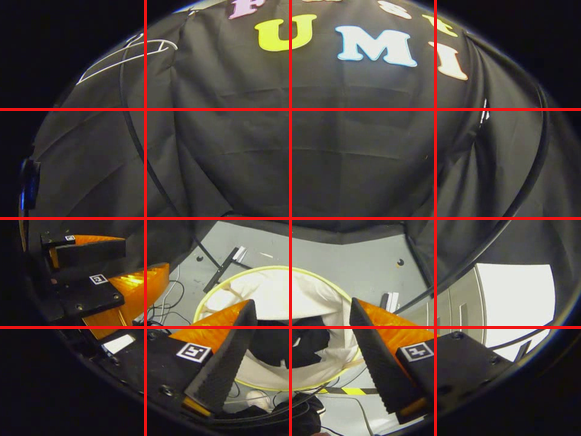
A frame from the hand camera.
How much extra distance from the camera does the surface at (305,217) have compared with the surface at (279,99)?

~0.524 metres

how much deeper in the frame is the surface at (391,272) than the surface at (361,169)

~0.147 metres

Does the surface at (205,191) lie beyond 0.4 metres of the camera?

yes

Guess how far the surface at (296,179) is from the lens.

~0.988 metres

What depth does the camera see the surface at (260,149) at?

~0.879 metres

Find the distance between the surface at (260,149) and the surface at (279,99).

~0.291 metres

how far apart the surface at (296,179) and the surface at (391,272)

~0.826 metres

